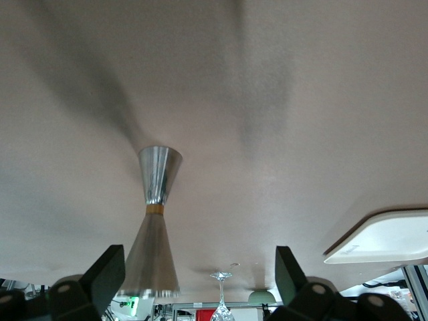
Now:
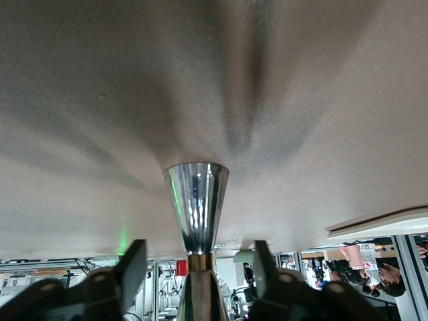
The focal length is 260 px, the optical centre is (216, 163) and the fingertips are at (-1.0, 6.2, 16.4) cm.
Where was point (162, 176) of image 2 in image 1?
[138, 160]
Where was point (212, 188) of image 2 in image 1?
[169, 165]
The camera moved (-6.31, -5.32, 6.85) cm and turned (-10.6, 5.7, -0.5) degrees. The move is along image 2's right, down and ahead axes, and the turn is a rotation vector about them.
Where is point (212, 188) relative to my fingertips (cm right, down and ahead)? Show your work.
In image 1: (169, 165)
Lens distortion: small
Corrected for the turn = (169, 165) rotated by (10.6, -5.7, 0.5) degrees = (141, 115)
Disparity in y = 115 - 188 = -73 px
Pixels from centre = 115 - 163 = -48 px
Depth = (focal length * move down - pixels from centre * move ahead) / disparity = (260 * (-5.32) - (-48) * 6.85) / (-73) = (-1383.2 - (-328.8)) / (-73) = -1054.4 / (-73) = 14.4 cm
Right of the camera = (x - centre x) * depth / focal length = (212 - 216) * 14.4 / 260 = -0.2 cm
Down from the camera = (y - centre y) * depth / focal length = (188 - 163) * 14.4 / 260 = 1.4 cm
From the fingertips = (right, down, depth) - fingertips = (-0.2, 1.4, 14.4) - (-1.0, 6.2, 16.4) = (0.8, -4.8, -2.0) cm
Is that point where the fingertips would close? no
